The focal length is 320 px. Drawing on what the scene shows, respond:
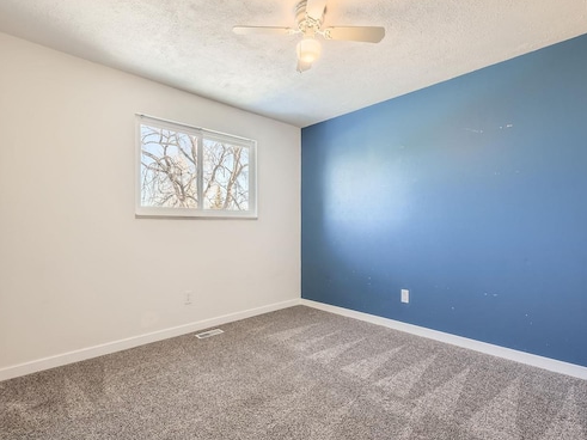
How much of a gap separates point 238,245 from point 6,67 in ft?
7.92

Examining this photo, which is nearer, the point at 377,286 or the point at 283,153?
the point at 377,286

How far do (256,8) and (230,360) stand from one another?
251 centimetres

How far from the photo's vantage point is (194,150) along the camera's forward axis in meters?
3.35

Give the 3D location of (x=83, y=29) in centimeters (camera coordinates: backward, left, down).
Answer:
(-217, 143, -130)

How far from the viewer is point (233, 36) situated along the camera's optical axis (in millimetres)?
2269

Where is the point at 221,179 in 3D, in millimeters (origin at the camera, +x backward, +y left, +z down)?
(-3605, 812, -455)

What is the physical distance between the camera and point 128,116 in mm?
2841

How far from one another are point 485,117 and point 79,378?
3.79 metres

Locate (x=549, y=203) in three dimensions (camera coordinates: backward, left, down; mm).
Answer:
(-2406, -1946, -123)

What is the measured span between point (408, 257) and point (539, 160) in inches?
54.0

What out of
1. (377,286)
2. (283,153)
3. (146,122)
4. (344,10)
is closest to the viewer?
(344,10)

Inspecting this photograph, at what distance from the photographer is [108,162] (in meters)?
2.72

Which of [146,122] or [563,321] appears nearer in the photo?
[563,321]

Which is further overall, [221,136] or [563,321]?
[221,136]

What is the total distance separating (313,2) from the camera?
67.5 inches

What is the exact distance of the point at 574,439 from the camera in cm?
158

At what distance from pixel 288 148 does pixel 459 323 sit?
9.26 ft

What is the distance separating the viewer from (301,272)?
4.38 meters

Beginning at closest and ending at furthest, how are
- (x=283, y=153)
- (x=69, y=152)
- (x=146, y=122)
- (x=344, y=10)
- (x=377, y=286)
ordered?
1. (x=344, y=10)
2. (x=69, y=152)
3. (x=146, y=122)
4. (x=377, y=286)
5. (x=283, y=153)

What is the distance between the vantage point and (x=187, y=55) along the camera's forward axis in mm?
2520

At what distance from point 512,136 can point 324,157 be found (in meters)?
2.05

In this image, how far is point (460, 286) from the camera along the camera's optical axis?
2875 millimetres
